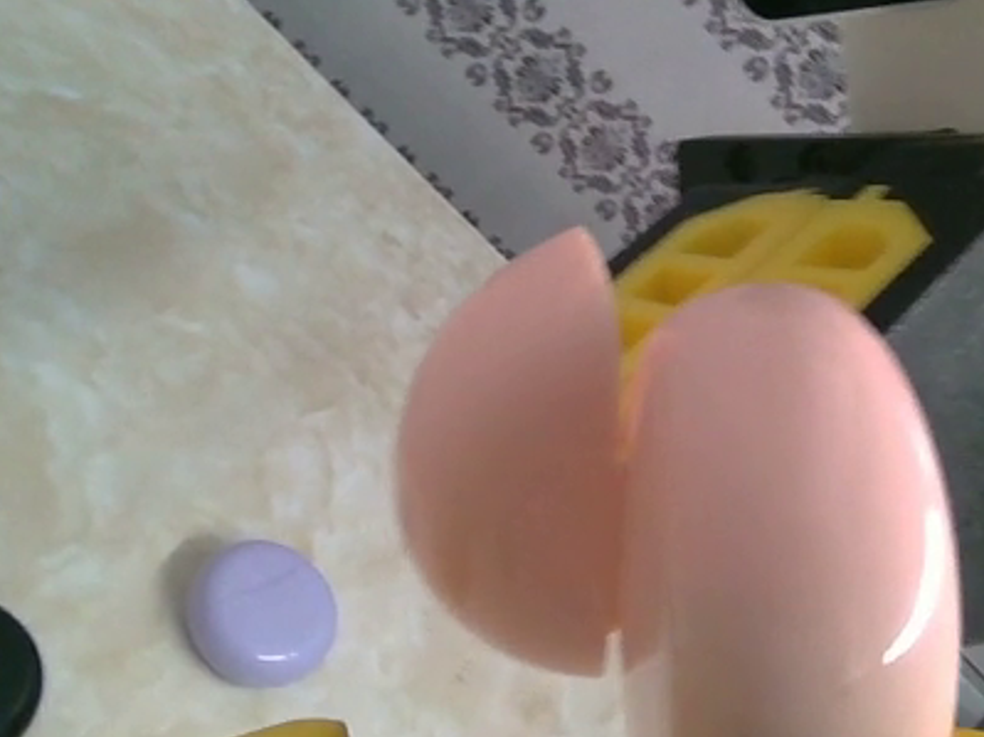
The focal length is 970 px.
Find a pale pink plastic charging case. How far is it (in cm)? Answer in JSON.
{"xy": [738, 516], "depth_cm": 6.9}
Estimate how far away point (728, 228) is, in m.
0.134
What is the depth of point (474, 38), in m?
0.611
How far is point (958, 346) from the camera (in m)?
0.107
